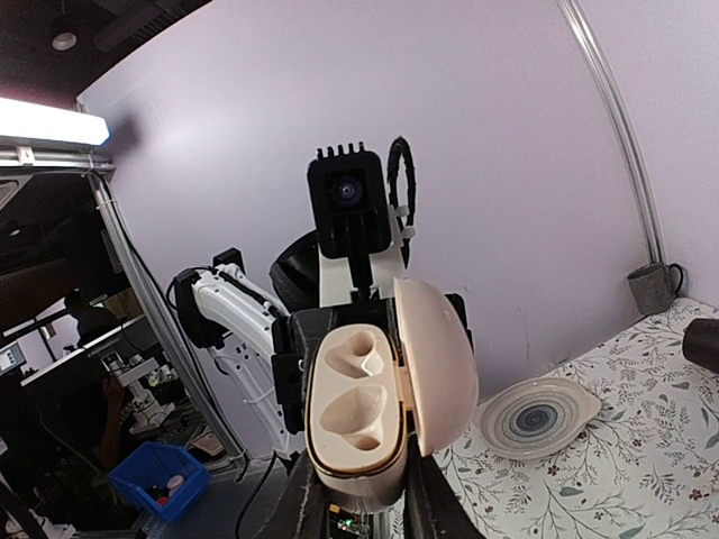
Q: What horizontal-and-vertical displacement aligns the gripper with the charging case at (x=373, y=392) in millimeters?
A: 1 to the right, 27 up
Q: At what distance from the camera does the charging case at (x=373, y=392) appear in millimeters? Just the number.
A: 82
